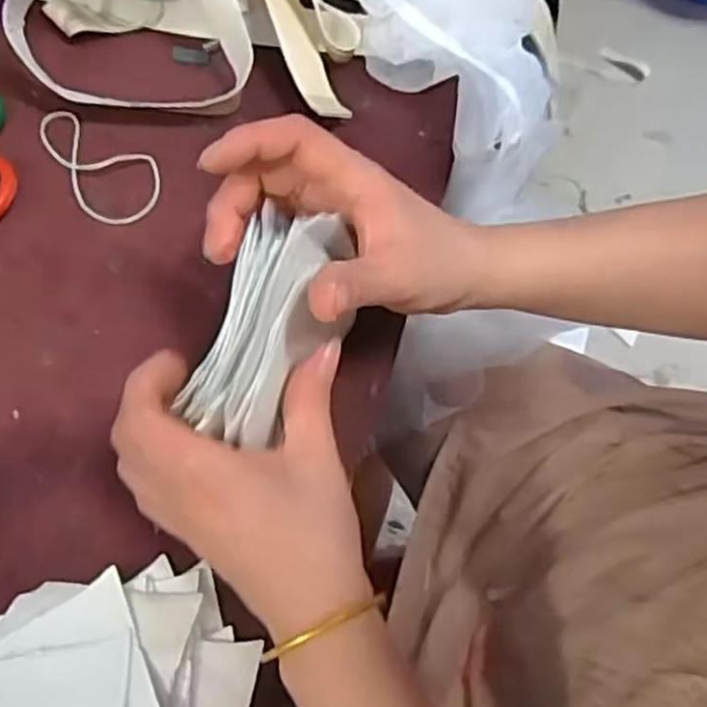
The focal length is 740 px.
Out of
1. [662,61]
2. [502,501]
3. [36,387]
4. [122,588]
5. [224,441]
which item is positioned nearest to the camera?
[224,441]

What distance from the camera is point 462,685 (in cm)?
42.6

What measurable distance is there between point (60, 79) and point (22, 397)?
0.676 feet

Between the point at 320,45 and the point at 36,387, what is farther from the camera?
the point at 320,45

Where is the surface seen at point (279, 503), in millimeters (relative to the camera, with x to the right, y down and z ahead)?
(-31, 60, 295)

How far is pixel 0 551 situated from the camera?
1.098 feet

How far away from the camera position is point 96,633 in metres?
0.314

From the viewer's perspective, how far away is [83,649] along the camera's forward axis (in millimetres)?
309

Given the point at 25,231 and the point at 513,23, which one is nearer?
the point at 25,231

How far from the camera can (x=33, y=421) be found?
362 mm

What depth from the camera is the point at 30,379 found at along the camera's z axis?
14.61 inches

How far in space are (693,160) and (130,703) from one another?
4.375 feet

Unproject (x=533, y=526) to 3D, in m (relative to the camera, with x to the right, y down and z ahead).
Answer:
(0.099, 0.099, 0.444)

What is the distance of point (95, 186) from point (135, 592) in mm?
237

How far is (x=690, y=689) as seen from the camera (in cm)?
30.3

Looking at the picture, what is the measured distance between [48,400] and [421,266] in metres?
0.200

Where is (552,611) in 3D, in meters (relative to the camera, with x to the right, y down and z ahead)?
(0.095, 0.128, 0.387)

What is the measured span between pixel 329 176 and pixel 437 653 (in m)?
0.288

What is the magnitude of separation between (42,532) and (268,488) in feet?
0.428

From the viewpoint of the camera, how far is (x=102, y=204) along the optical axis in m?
0.421

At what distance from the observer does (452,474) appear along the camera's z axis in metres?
0.496

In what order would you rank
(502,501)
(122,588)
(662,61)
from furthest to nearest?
(662,61), (502,501), (122,588)

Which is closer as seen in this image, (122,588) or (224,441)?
(224,441)
